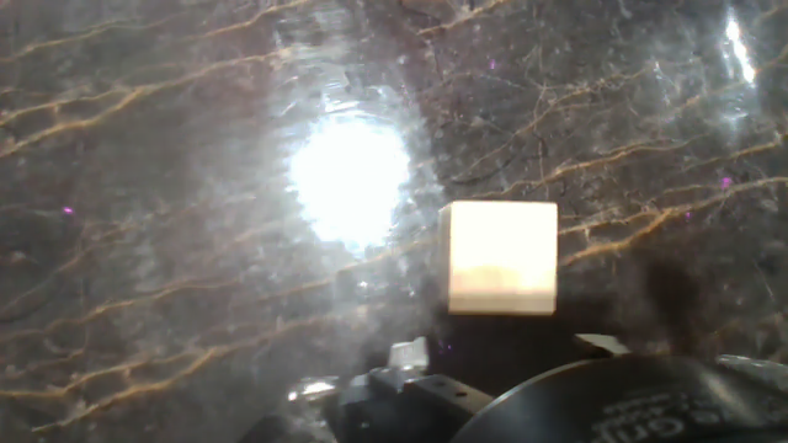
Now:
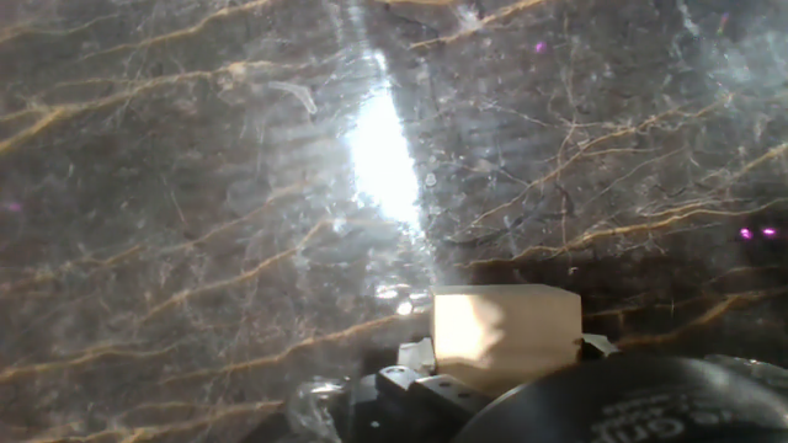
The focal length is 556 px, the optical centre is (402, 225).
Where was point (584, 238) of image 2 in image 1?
[556, 172]
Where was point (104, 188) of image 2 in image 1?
[177, 152]
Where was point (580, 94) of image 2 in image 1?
[548, 64]
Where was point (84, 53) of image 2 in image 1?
[156, 44]
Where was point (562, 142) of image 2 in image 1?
[536, 100]
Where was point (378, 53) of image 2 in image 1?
[394, 38]
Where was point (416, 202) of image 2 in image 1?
[428, 152]
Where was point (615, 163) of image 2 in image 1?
[576, 115]
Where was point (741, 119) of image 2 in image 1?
[666, 79]
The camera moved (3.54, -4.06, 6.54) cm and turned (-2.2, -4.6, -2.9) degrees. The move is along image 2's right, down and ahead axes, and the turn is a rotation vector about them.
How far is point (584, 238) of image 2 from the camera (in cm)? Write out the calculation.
Match in image 1: (556, 172)
Lens distortion: small
Without the rotation = (556, 172) rotated by (2.2, 4.6, 2.9) degrees = (609, 158)
Disparity in y = 158 - 238 = -80 px
Pixels from centre = 158 - 225 = -67 px
Depth = (focal length * move down - pixels from centre * move ahead) / disparity = (556 * (-4.06) - (-67) * 6.54) / (-80) = (-2257.36 - (-438.18)) / (-80) = -1819.18 / (-80) = 22.7 cm
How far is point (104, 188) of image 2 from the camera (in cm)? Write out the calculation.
Match in image 1: (177, 152)
Lens distortion: small
Without the rotation = (177, 152) rotated by (2.2, 4.6, 2.9) degrees = (231, 123)
Disparity in x = 231 - 104 = 127 px
Pixels from centre = 231 - 402 = -171 px
Depth = (focal length * move right - pixels from centre * move ahead) / disparity = (556 * 3.54 - (-171) * 6.54) / 127 = (1968.24 - (-1118.34)) / 127 = 3086.58 / 127 = 24.3 cm
